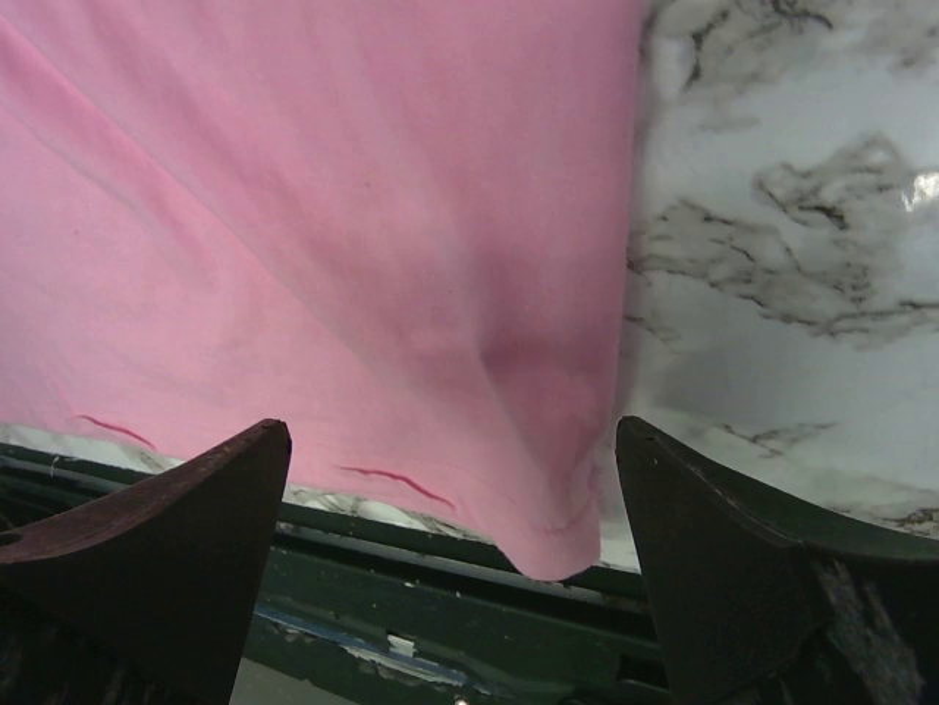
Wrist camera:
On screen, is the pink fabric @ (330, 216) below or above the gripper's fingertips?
The pink fabric @ (330, 216) appears above the gripper's fingertips in the image.
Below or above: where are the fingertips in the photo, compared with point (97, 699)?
The fingertips appear above point (97, 699) in the photo.
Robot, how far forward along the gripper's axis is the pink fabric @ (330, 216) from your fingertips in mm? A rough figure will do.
In the gripper's forward direction, the gap from the tips to the pink fabric measures 63 mm.
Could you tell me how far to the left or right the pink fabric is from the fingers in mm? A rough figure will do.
Taken left-right from the claw, the pink fabric is located 36 mm to the left.
